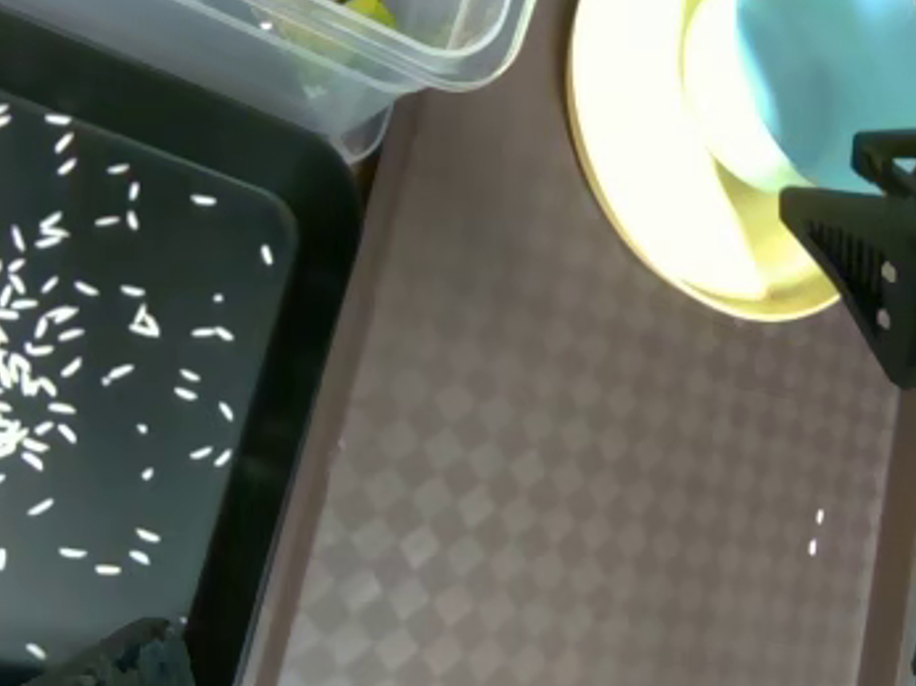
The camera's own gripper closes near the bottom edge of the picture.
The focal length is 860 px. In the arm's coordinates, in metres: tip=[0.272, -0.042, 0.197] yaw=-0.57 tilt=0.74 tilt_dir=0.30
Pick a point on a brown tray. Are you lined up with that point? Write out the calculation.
Brown tray: at (582, 618)
Going straight down, the gripper lands at: (220, 511)
Gap right in the image ≈ 0.135 m
Gap up in the image ≈ -0.046 m
Image right, in the arm's axes = (cos(yaw), sin(yaw)) = (cos(-0.57), sin(-0.57)) = (0.842, -0.540)
Image up, in the arm's axes = (-sin(yaw), cos(yaw)) = (0.540, 0.842)
Move = gap right × image right + gap up × image up = 0.135 × (0.842, -0.540) + (-0.046) × (0.540, 0.842) = (0.089, -0.112) m
Goal = tip + move = (0.272, -0.042) + (0.089, -0.112) = (0.361, -0.154) m
Distance to move = √(0.089² + (-0.112)²) = 0.143 m
Lined up (within 0.02 m)? 0.143 ≥ 0.02, so no
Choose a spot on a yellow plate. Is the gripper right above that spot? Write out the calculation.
Yellow plate: at (698, 225)
Going straight down, the gripper lands at: (220, 511)
Gap right in the image ≈ 0.187 m
Gap up in the image ≈ 0.114 m
Image right, in the arm's axes = (cos(yaw), sin(yaw)) = (cos(-0.57), sin(-0.57)) = (0.842, -0.540)
Image up, in the arm's axes = (-sin(yaw), cos(yaw)) = (0.540, 0.842)
Move = gap right × image right + gap up × image up = 0.187 × (0.842, -0.540) + 0.114 × (0.540, 0.842) = (0.219, -0.005) m
Goal = tip + move = (0.272, -0.042) + (0.219, -0.005) = (0.491, -0.047) m
Distance to move = √(0.219² + (-0.005)²) = 0.219 m
Lined up (within 0.02 m)? 0.219 ≥ 0.02, so no
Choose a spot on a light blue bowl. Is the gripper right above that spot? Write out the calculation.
Light blue bowl: at (835, 40)
Going straight down, the gripper lands at: (220, 511)
Gap right in the image ≈ 0.241 m
Gap up in the image ≈ 0.197 m
Image right, in the arm's axes = (cos(yaw), sin(yaw)) = (cos(-0.57), sin(-0.57)) = (0.842, -0.540)
Image up, in the arm's axes = (-sin(yaw), cos(yaw)) = (0.540, 0.842)
Move = gap right × image right + gap up × image up = 0.241 × (0.842, -0.540) + 0.197 × (0.540, 0.842) = (0.309, 0.036) m
Goal = tip + move = (0.272, -0.042) + (0.309, 0.036) = (0.581, -0.006) m
Distance to move = √(0.309² + 0.036²) = 0.311 m
Lined up (within 0.02 m)? 0.311 ≥ 0.02, so no
